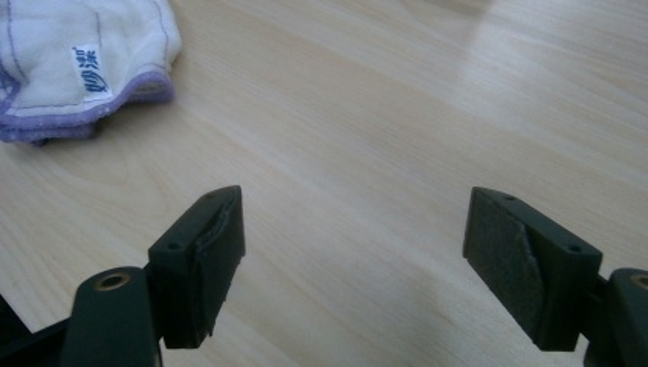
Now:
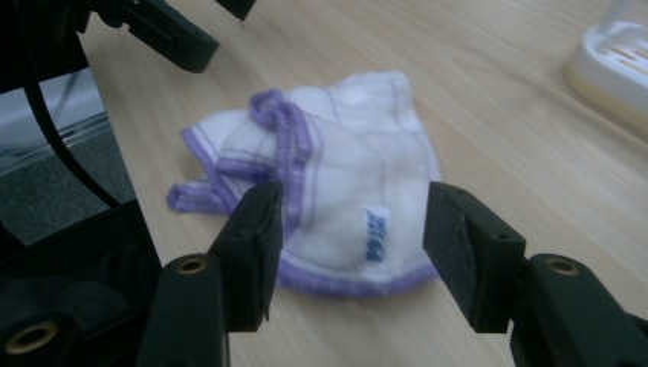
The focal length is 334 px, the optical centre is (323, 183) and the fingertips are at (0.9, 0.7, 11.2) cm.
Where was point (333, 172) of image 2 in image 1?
[29, 21]
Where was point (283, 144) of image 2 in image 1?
out of view
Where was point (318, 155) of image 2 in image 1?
[7, 9]
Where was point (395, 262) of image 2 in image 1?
[121, 89]
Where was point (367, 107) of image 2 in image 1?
out of view
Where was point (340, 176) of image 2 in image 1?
[37, 24]
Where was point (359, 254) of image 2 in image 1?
[79, 87]
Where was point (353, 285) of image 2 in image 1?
[81, 114]
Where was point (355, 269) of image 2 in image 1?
[80, 102]
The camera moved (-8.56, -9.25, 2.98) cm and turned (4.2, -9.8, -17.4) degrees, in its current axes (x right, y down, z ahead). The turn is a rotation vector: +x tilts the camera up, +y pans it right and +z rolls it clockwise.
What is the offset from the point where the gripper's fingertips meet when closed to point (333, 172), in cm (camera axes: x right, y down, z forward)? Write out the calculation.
Match in image 1: (29, 21)
Lens distortion: small
With the camera's turn undone = (29, 21) rotated by (-4.2, 9.8, 17.4) degrees = (173, 5)
Parallax in y = 5 - 172 = -167 px
Pixels from centre = 5 - 183 = -178 px
Depth = (focal length * move down - pixels from centre * move ahead) / parallax = (334 * (-9.25) - (-178) * 2.98) / (-167) = (-3089.5 - (-530.44)) / (-167) = -2559.06 / (-167) = 15.3 cm
Right of the camera = (x - centre x) * depth / focal length = (333 - 323) * 15.3 / 334 = 0.5 cm
Down from the camera = (y - centre y) * depth / focal length = (172 - 183) * 15.3 / 334 = -0.5 cm
Offset = (right, down, depth) - fingertips = (0.5, -0.5, 15.3) - (0.9, 0.7, 11.2) = (-0.4, -1.2, 4.1) cm
Between the fingers? no
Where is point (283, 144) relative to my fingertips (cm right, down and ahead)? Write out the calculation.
Match in image 1: out of view, so can't triangulate
Depth by eye: about 15.4 cm
Right of the camera = (x - centre x) * depth / focal length = (283 - 323) * 15.4 / 334 = -1.8 cm
Down from the camera = (y - centre y) * depth / focal length = (144 - 183) * 15.4 / 334 = -1.8 cm
Offset = (right, down, depth) - fingertips = (-1.8, -1.8, 15.4) - (0.9, 0.7, 11.2) = (-2.7, -2.5, 4.2) cm
Between the fingers? no
